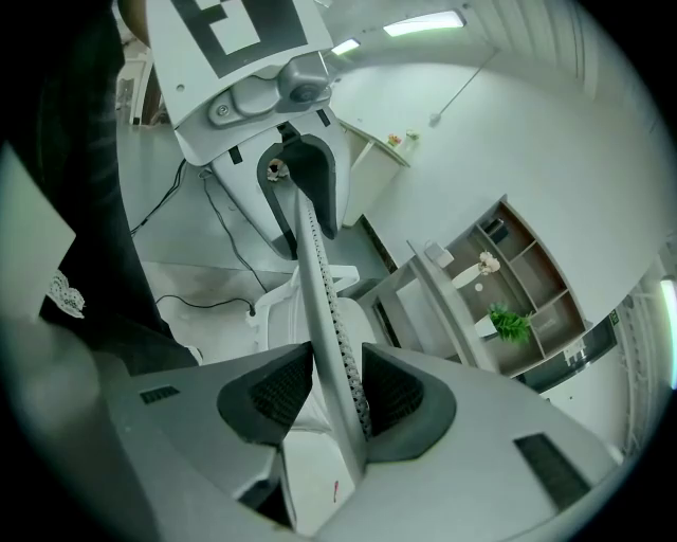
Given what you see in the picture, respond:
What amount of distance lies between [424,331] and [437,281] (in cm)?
55.4

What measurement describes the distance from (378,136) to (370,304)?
1802 mm

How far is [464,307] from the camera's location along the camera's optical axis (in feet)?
2.474

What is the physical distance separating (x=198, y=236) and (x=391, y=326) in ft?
4.103

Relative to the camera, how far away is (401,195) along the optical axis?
136.7 centimetres

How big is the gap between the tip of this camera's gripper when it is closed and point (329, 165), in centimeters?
13.7

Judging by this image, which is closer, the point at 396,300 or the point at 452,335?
the point at 452,335

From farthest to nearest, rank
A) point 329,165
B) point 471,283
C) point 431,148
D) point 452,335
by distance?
point 431,148 → point 471,283 → point 452,335 → point 329,165

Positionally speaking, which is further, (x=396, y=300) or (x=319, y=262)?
(x=396, y=300)

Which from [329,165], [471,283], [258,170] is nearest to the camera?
[258,170]

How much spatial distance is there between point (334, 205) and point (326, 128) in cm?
6.5

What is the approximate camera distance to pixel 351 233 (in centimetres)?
148.7

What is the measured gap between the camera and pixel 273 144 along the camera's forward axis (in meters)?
0.089

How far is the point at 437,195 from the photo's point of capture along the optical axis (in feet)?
3.605

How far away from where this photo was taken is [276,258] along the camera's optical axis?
0.815m

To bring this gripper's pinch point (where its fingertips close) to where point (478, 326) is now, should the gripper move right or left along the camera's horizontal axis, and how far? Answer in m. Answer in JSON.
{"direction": "right", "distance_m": 0.747}

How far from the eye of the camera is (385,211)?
1503 mm

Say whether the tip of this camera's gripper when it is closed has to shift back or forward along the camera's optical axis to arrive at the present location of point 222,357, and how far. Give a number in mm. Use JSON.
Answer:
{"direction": "forward", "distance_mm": 499}

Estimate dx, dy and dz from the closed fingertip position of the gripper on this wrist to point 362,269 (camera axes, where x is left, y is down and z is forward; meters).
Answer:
(-0.189, -0.035, 1.128)

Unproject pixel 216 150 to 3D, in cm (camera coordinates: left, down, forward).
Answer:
(7.6, -7.2, 7.1)

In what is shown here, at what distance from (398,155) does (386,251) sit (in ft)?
2.687

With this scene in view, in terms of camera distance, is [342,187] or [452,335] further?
[452,335]

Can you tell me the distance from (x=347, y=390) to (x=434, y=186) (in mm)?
1491

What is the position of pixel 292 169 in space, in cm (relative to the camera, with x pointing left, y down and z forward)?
(5.2, -10.9, 15.8)

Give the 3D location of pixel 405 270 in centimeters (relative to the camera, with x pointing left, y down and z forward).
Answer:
(-40.4, 2.0, 92.5)

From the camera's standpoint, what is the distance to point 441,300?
66.8 cm

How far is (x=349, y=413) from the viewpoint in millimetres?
61
